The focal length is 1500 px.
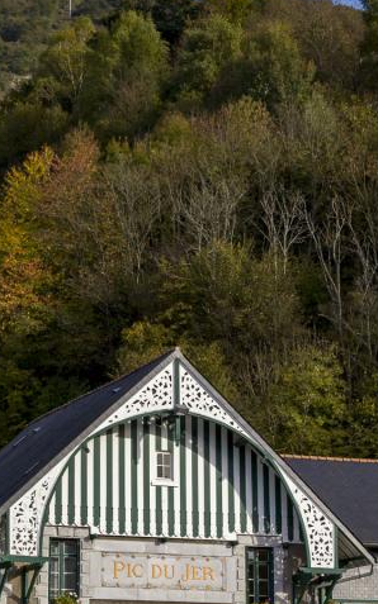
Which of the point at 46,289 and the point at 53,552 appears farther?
the point at 46,289

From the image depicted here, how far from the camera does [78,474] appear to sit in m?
31.8

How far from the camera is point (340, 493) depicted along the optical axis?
38.1m

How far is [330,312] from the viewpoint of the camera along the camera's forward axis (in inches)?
2064

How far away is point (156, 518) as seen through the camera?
106ft

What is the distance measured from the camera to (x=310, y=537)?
32.8 metres

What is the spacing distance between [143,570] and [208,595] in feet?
5.07

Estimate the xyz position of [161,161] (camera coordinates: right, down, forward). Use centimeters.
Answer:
(-106, -548, 5809)

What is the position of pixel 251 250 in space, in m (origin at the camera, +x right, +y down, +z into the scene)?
(2.33, -1.93, 55.47)

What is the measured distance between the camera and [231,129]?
58.0 meters

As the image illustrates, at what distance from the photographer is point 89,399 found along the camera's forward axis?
116ft

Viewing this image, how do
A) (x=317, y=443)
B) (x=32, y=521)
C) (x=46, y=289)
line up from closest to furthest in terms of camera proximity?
1. (x=32, y=521)
2. (x=317, y=443)
3. (x=46, y=289)

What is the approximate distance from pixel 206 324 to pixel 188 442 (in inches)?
731

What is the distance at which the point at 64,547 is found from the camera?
104ft

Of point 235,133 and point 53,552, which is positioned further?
point 235,133

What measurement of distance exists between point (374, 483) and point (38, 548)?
1175 cm

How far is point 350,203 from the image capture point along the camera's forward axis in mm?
55053

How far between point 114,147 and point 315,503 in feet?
109

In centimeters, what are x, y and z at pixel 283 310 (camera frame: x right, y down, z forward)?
(318, 30, 5046)

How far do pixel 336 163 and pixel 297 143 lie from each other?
6.44 ft

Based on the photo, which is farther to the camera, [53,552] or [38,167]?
[38,167]

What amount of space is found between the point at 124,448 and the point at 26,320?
22.9 m

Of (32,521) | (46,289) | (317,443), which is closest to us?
(32,521)
